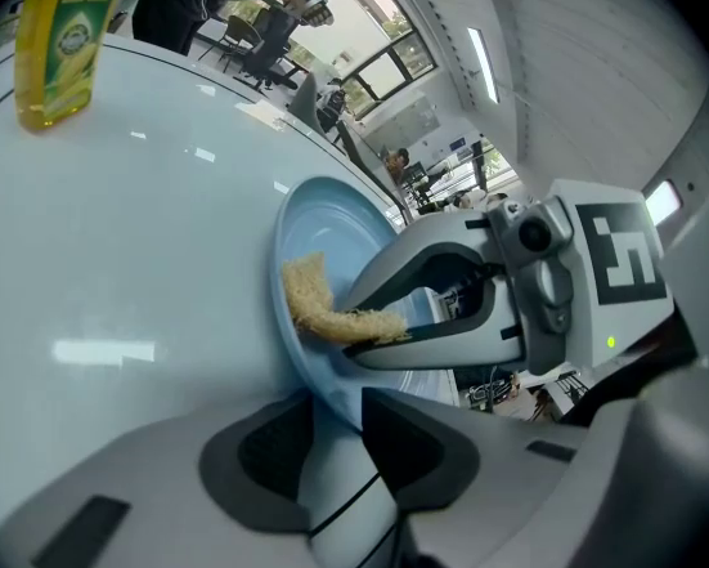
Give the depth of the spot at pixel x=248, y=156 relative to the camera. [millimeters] 149 mm
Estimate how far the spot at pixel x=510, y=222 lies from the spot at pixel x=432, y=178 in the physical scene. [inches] 247.1 in
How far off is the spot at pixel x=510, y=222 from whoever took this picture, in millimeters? 101 mm
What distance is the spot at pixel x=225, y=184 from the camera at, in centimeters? 12.0 cm
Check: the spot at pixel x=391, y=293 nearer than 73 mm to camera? no
